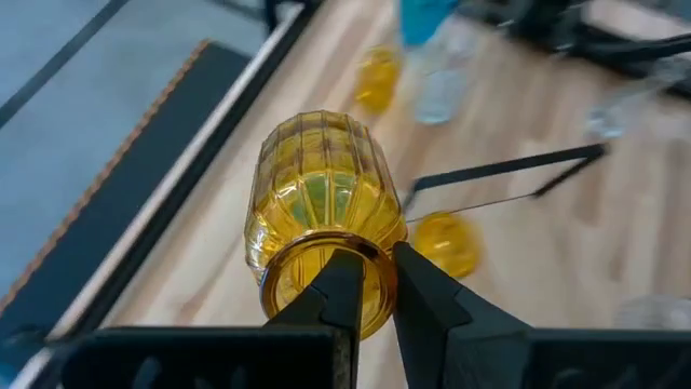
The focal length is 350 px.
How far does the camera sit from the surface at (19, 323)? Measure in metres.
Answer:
around 0.409 metres
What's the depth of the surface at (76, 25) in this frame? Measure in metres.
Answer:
around 1.656 metres
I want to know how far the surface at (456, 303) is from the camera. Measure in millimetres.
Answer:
around 67 millimetres
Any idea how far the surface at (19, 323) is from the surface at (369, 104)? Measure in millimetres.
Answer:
around 527 millimetres
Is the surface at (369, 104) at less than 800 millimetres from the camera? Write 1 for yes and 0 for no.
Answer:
1
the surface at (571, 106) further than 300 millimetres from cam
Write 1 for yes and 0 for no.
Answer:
1
